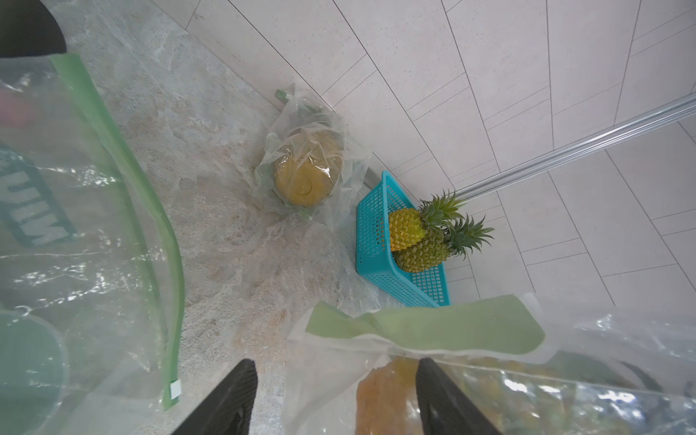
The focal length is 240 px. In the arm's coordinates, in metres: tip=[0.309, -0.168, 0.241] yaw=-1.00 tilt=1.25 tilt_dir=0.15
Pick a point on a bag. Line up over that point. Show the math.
Bag: pixel (92, 272)
Where the gripper would land: (142, 383)
Gap right in the image ~ -0.067 m
Gap up in the image ~ 0.077 m
Image right, in the arm's axes = (cos(yaw), sin(yaw)) = (cos(-1.00), sin(-1.00)) = (0.540, -0.841)
Image up, in the arm's axes = (-sin(yaw), cos(yaw)) = (0.841, 0.540)
Move = gap right * image right + gap up * image up = -0.067 * (0.540, -0.841) + 0.077 * (0.841, 0.540) = (0.029, 0.098) m
New position = tip + move = (0.309, -0.168) + (0.029, 0.098) = (0.338, -0.070) m
Distance to move = sqrt(0.029**2 + 0.098**2) = 0.102 m
Lined up before moving (within 0.02 m)? 0.102 >= 0.02, so no
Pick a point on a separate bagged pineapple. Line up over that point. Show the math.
Separate bagged pineapple: pixel (310, 171)
Where the gripper would land: (142, 383)
Gap right in the image ~ 0.089 m
Gap up in the image ~ 0.250 m
Image right, in the arm's axes = (cos(yaw), sin(yaw)) = (cos(-1.00), sin(-1.00)) = (0.540, -0.841)
Image up, in the arm's axes = (-sin(yaw), cos(yaw)) = (0.841, 0.540)
Move = gap right * image right + gap up * image up = 0.089 * (0.540, -0.841) + 0.250 * (0.841, 0.540) = (0.258, 0.060) m
New position = tip + move = (0.309, -0.168) + (0.258, 0.060) = (0.567, -0.108) m
Distance to move = sqrt(0.258**2 + 0.060**2) = 0.265 m
Lined up before moving (within 0.02 m)? 0.265 >= 0.02, so no
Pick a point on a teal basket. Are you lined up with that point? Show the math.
Teal basket: pixel (380, 270)
Where the gripper would land: (142, 383)
Gap right in the image ~ 0.319 m
Gap up in the image ~ 0.187 m
Image right, in the arm's axes = (cos(yaw), sin(yaw)) = (cos(-1.00), sin(-1.00)) = (0.540, -0.841)
Image up, in the arm's axes = (-sin(yaw), cos(yaw)) = (0.841, 0.540)
Move = gap right * image right + gap up * image up = 0.319 * (0.540, -0.841) + 0.187 * (0.841, 0.540) = (0.330, -0.167) m
New position = tip + move = (0.309, -0.168) + (0.330, -0.167) = (0.639, -0.335) m
Distance to move = sqrt(0.330**2 + (-0.167)**2) = 0.370 m
Lined up (within 0.02 m)? 0.370 >= 0.02, so no
